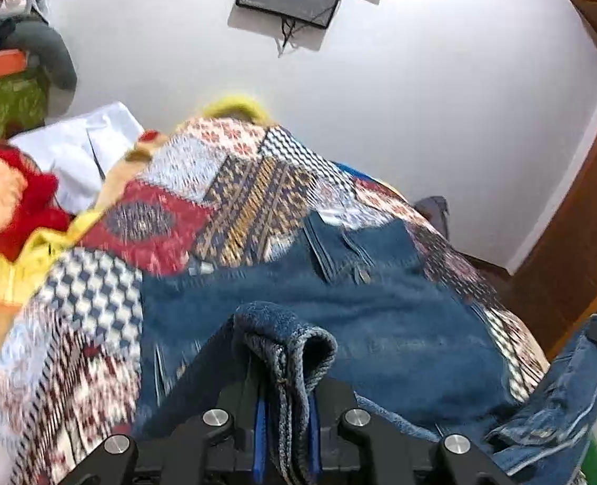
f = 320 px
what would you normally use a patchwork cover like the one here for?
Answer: It's normally used to cover a bed or keep someone warm.
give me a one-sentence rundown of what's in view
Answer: A black gripper is holding up part of a blue denim garment, with more denim spread over a patchwork cloth in front of a pale wall.
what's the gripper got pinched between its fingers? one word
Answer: Denim
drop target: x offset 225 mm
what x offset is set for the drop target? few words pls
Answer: 225 mm
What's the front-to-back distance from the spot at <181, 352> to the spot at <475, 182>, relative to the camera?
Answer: by 1.387 m
